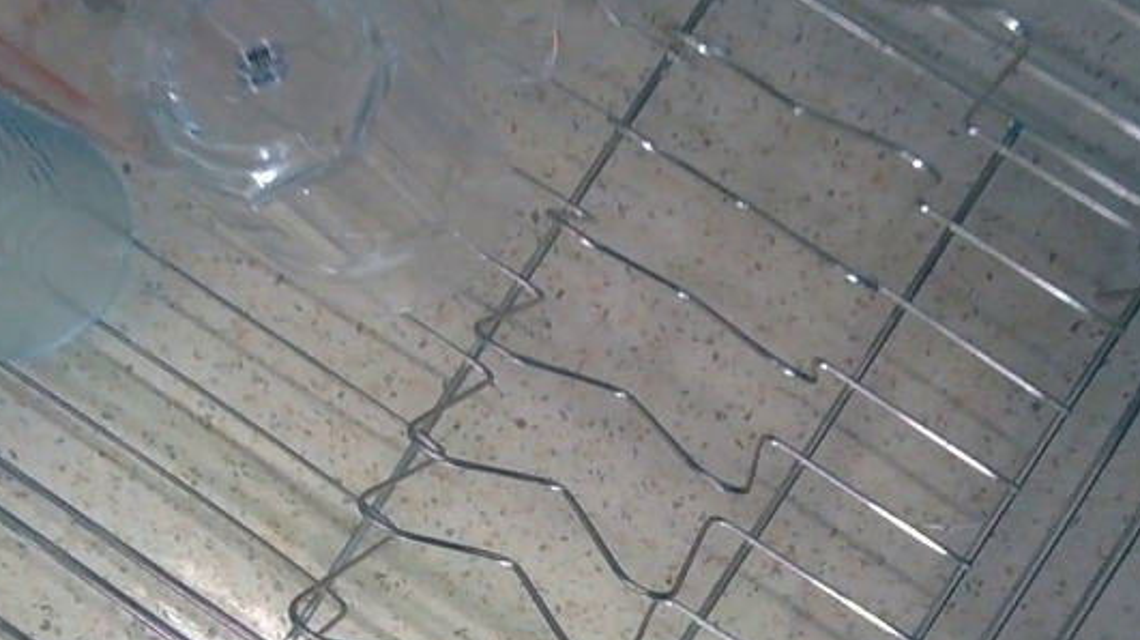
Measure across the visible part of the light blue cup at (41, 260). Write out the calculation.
Real span ≈ 7.5 cm
Opposite edges: (41, 119), (41, 355)
Apparent span = 355 − 119 = 236 px
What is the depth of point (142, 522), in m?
0.307
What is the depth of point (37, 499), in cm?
30.9
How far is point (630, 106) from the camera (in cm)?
30.3
